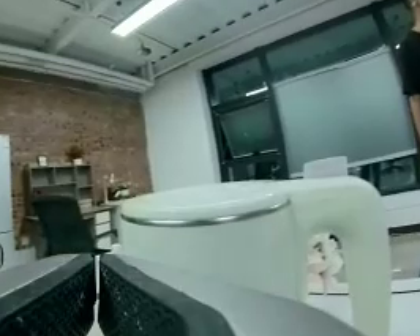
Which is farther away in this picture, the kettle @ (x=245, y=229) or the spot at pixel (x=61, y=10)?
The spot at pixel (x=61, y=10).
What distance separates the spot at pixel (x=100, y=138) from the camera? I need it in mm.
3051 millimetres.
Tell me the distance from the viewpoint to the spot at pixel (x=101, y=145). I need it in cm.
306.6 centimetres.
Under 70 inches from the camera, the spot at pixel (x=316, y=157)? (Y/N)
N.
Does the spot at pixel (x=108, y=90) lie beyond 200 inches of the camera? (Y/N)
N.
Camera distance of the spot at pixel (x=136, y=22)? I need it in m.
1.967 metres.
